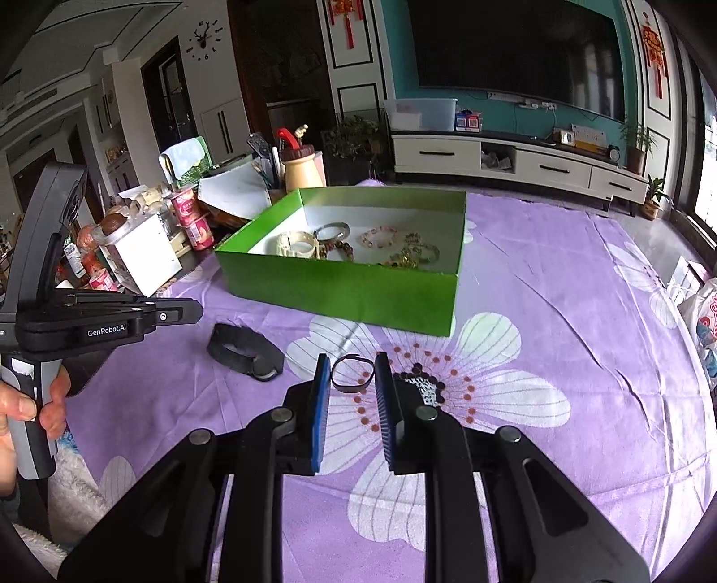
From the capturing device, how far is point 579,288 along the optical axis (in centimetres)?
26.6

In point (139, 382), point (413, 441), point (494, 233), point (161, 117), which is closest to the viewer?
point (413, 441)

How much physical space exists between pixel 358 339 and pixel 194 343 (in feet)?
0.647

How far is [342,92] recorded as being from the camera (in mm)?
1759

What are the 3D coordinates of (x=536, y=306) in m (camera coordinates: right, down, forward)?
(0.202, 0.017, 0.259)

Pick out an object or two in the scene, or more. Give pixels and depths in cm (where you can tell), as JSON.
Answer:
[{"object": "white media cabinet", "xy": [516, 163], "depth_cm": 144.6}, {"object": "wall-mounted television", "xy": [516, 54]}, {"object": "thin dark metal bangle", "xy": [353, 374]}, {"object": "wall clock", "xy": [205, 40]}, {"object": "green cardboard box", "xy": [341, 287], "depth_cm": 25.6}, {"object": "black strap", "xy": [244, 347]}]

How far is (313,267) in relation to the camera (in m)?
0.252

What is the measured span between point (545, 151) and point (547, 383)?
1.826 metres

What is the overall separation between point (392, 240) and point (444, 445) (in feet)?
1.162

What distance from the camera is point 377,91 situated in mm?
1681

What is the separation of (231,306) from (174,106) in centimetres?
406.5

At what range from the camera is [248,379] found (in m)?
0.242

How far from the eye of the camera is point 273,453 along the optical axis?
0.200 feet

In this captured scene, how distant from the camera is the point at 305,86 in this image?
9.807 feet

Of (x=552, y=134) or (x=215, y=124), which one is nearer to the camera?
(x=552, y=134)

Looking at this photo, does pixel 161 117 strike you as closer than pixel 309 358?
No

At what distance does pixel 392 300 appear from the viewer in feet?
0.796

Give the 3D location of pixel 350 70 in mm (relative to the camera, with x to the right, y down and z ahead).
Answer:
(-31, -1695, 1616)
